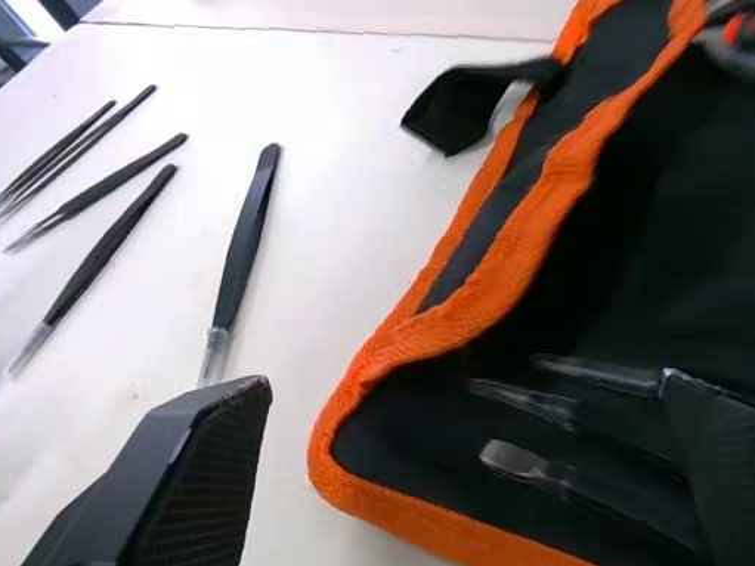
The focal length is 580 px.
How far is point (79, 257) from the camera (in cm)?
26.3
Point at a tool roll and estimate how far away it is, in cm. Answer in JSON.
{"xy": [612, 407], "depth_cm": 10.9}
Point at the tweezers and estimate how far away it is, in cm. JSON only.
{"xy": [83, 147], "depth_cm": 34.1}
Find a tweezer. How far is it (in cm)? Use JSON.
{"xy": [104, 250], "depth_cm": 25.2}
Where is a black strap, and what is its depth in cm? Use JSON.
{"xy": [448, 117], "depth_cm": 19.2}
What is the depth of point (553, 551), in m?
0.10
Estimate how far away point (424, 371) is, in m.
0.13
